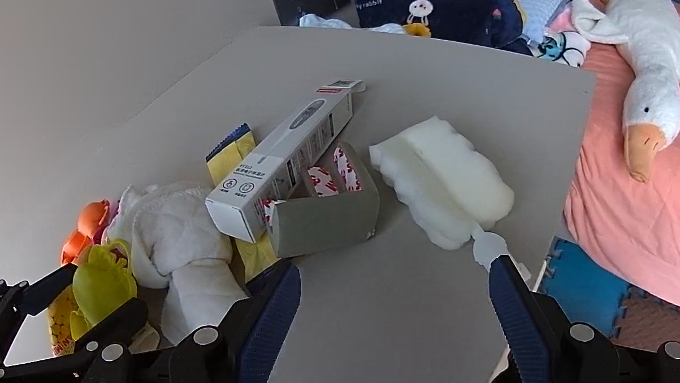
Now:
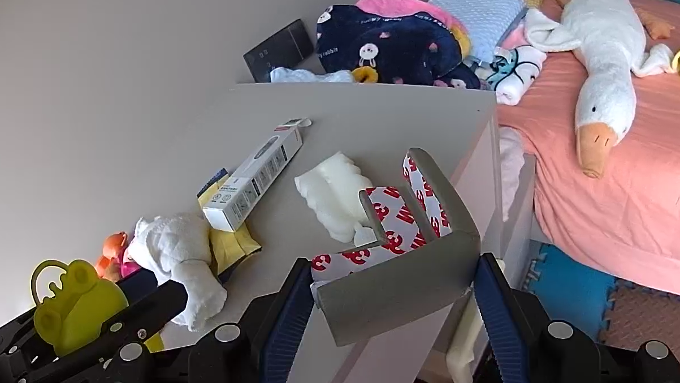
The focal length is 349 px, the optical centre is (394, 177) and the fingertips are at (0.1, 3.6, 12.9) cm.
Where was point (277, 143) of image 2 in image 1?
[323, 110]
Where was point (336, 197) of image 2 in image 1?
[440, 182]
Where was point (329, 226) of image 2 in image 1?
[432, 225]
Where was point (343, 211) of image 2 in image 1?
[456, 206]
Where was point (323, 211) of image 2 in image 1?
[425, 202]
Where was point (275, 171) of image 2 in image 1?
[318, 150]
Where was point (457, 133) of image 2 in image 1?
[566, 115]
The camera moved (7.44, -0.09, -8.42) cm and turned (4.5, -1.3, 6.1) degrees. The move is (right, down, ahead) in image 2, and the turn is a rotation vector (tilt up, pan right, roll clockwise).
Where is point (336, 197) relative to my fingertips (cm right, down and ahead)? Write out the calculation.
Same point in image 1: (440, 182)
Lens distortion: small
Without the rotation = (440, 182) rotated by (-4.5, 1.3, -6.1) degrees = (450, 204)
Disparity in x = 450 - 336 = 114 px
Pixels from centre = 450 - 394 = 56 px
Depth = (focal length · move right - pixels from centre · move ahead) / disparity = (349 · 7.44 - 56 · (-8.42)) / 114 = (2596.56 - (-471.52)) / 114 = 3068.08 / 114 = 26.9 cm
Right of the camera = (x - centre x) · depth / focal length = (336 - 394) · 26.9 / 349 = -4.5 cm
Down from the camera = (y - centre y) · depth / focal length = (197 - 177) · 26.9 / 349 = 1.5 cm
From the fingertips = (right, down, depth) - fingertips = (-4.5, 1.5, 26.9) - (0.1, 3.6, 12.9) = (-4.6, -2.1, 14.0) cm
Between the fingers? no
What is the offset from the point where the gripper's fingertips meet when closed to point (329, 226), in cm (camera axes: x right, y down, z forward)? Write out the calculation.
Same point in image 1: (432, 225)
Lens distortion: small
Without the rotation = (432, 225) rotated by (-4.5, 1.3, -6.1) degrees = (447, 249)
Disparity in x = 447 - 329 = 118 px
Pixels from centre = 447 - 394 = 53 px
Depth = (focal length · move right - pixels from centre · move ahead) / disparity = (349 · 7.44 - 53 · (-8.42)) / 118 = (2596.56 - (-446.26)) / 118 = 3042.82 / 118 = 25.8 cm
Right of the camera = (x - centre x) · depth / focal length = (329 - 394) · 25.8 / 349 = -4.8 cm
Down from the camera = (y - centre y) · depth / focal length = (226 - 177) · 25.8 / 349 = 3.6 cm
From the fingertips = (right, down, depth) - fingertips = (-4.8, 3.6, 25.8) - (0.1, 3.6, 12.9) = (-4.9, 0.0, 12.9) cm
Between the fingers? no
